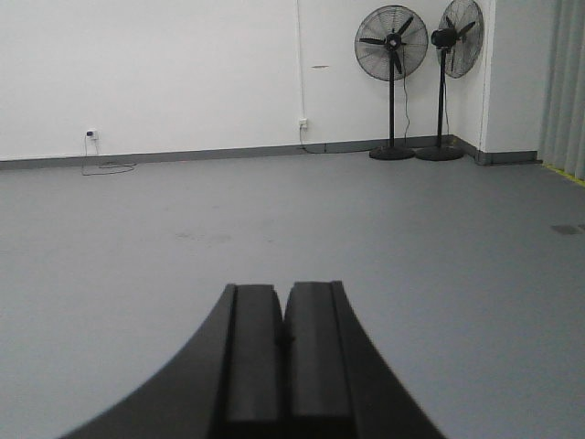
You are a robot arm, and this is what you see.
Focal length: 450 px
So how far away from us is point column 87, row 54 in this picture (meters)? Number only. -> 4.02
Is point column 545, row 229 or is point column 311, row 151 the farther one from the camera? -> point column 311, row 151
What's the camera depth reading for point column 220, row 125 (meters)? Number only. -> 4.16
